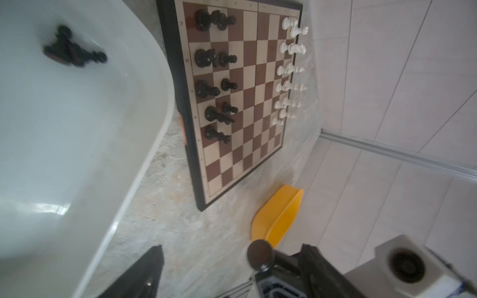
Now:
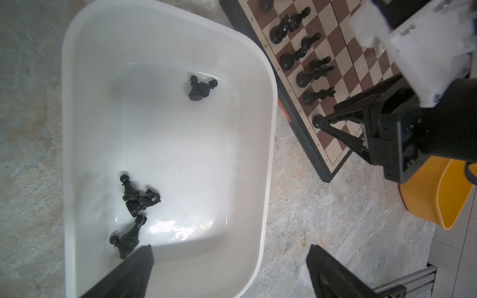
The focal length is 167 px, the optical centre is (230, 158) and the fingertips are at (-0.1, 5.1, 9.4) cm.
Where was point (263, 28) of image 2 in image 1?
[190, 42]
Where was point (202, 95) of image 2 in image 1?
[71, 62]
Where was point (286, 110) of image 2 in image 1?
[186, 133]
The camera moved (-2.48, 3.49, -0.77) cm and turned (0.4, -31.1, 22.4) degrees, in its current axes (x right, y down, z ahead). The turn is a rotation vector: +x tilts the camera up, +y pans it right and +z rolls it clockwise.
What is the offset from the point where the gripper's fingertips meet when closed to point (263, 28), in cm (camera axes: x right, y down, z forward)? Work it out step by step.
Match in image 1: (190, 42)
Lens distortion: small, but non-square pixels can throw off triangulation
Depth ≈ 20.5 cm
Right of the camera ≈ 4.1 cm
Down from the camera ≈ -15.0 cm
Offset = (right, down, depth) − fingertips = (4.1, -15.0, 20.5) − (-0.1, 5.1, 9.4) = (4.2, -20.1, 11.1) cm
Between the fingers? no
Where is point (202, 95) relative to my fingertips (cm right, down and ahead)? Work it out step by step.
Match in image 1: (71, 62)
Lens distortion: small
With the camera's turn undone = (71, 62) rotated by (-0.4, 31.1, -22.4) degrees = (176, 124)
Disparity in y = 124 − 95 = 29 px
Pixels from centre = 124 − 158 = -34 px
Depth = (focal length × move down − pixels from centre × move ahead) / disparity = (167 × 3.49 − (-34) × (-0.77)) / 29 = (582.83 − 26.18) / 29 = 556.65 / 29 = 19.2 cm
Right of the camera ≈ -3.2 cm
Down from the camera ≈ -6.8 cm
Offset = (right, down, depth) − fingertips = (-3.2, -6.8, 19.2) − (-0.1, 5.1, 9.4) = (-3.1, -11.9, 9.8) cm
Between the fingers? no
